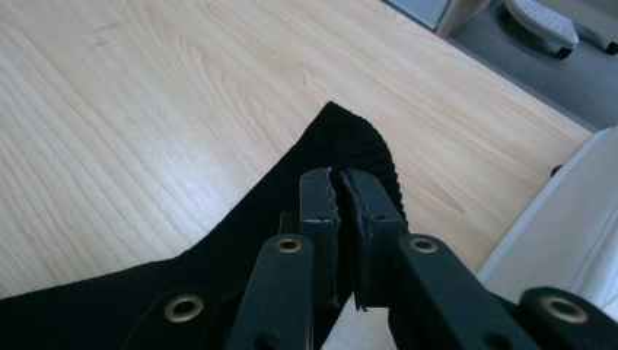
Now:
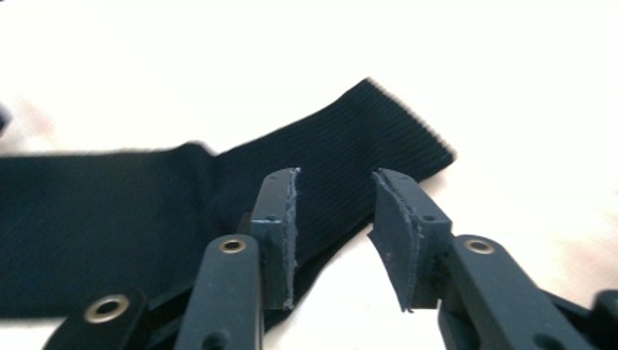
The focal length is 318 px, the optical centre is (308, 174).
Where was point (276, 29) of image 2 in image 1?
[186, 72]
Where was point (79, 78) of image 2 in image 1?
out of view
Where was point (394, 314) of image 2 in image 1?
out of view
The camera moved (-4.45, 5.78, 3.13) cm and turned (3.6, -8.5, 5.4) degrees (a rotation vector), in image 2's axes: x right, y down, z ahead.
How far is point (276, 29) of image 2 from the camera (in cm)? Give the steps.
In image 1: (186, 72)
Lens distortion: small
With the camera's turn undone = (186, 72) rotated by (-3.6, 8.5, -5.4) degrees = (232, 107)
Disparity in y = 107 − 29 = 78 px
Pixels from centre = 107 − 174 = -67 px
Depth = (focal length × move down − pixels from centre × move ahead) ÷ disparity = (318 × 5.78 − (-67) × 3.13) ÷ 78 = (1838.04 − (-209.71)) ÷ 78 = 2047.75 ÷ 78 = 26.3 cm
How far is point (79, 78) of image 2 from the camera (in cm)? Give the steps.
In image 1: out of view, so can't triangulate
Estimated depth ≈ 23.2 cm
